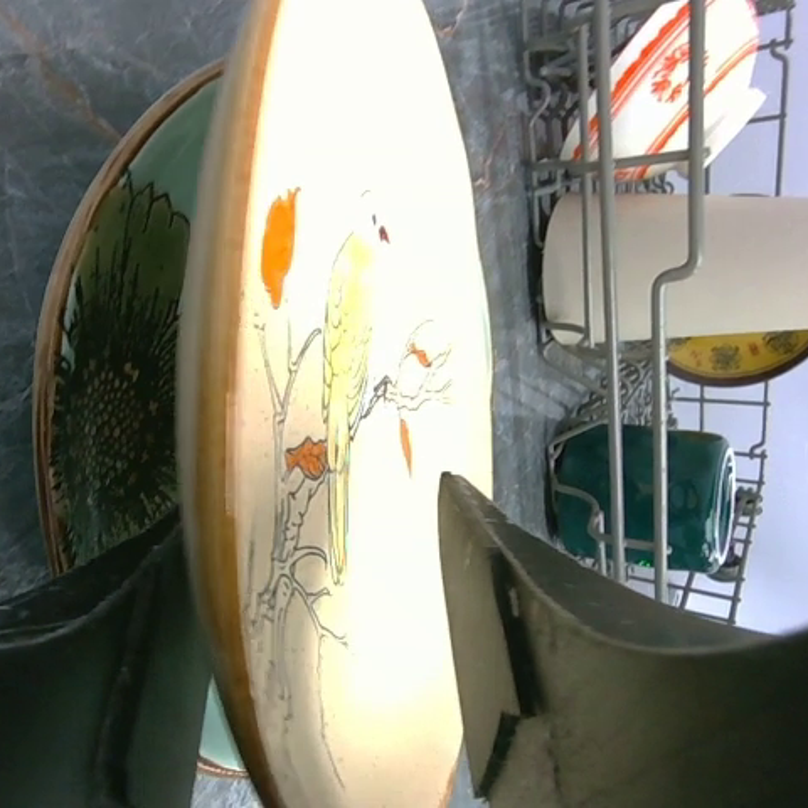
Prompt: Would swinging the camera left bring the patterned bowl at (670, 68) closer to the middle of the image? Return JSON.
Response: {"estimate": "no"}

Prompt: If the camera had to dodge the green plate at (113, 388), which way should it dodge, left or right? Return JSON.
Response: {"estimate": "right"}

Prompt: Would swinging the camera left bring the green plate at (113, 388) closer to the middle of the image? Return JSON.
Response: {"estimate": "yes"}

